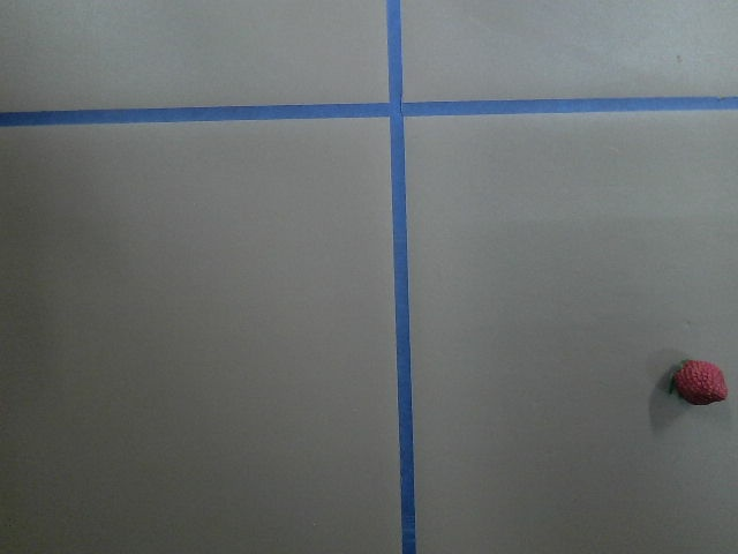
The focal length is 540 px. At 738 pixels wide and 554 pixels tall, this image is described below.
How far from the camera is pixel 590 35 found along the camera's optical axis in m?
0.38

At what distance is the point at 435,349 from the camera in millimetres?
379

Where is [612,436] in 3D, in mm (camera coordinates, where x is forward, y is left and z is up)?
(382, -173, -112)

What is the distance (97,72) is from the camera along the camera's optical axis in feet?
1.23

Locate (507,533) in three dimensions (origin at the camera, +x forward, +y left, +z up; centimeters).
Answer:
(38.1, -9.8, -18.0)

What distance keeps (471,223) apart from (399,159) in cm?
6.7

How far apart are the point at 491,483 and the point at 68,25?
0.44m

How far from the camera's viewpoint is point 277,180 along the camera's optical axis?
376 mm

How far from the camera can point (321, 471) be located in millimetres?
379

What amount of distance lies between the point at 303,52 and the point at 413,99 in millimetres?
84

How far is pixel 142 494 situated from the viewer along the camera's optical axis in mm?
377

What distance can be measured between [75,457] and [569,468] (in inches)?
13.72

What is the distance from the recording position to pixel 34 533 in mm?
375

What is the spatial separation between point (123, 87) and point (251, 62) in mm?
91

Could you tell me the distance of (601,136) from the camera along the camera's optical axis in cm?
38.0

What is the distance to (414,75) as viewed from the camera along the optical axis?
378 millimetres

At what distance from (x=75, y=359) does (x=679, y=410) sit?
430mm

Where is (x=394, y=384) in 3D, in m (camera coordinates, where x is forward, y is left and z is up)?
(0.379, -0.018, -0.074)
